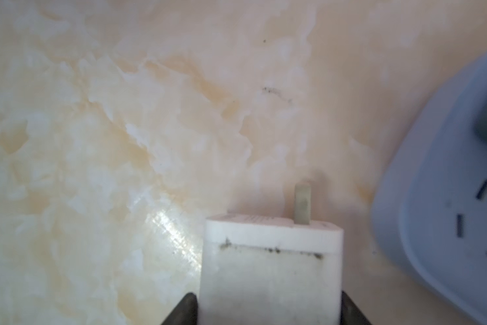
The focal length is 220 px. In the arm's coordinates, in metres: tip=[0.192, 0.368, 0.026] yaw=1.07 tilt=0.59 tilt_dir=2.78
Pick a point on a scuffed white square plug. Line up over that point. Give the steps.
Scuffed white square plug: pixel (270, 289)
Going straight down, the gripper lands at: (263, 305)
Gap right in the image ≈ 0.004 m
Gap up in the image ≈ 0.013 m
Image right, in the arm's axes = (cos(yaw), sin(yaw)) = (cos(1.07), sin(1.07)) = (0.480, 0.877)
Image up, in the arm's axes = (-sin(yaw), cos(yaw)) = (-0.877, 0.480)
Move = gap right × image right + gap up × image up = 0.004 × (0.480, 0.877) + 0.013 × (-0.877, 0.480) = (-0.009, 0.010) m
New position = tip + move = (0.192, 0.368) + (-0.009, 0.010) = (0.183, 0.378) m
Length of the move = √((-0.009)² + 0.010²) = 0.013 m
Already lined up (within 0.02 m)? 0.013 < 0.02, so yes
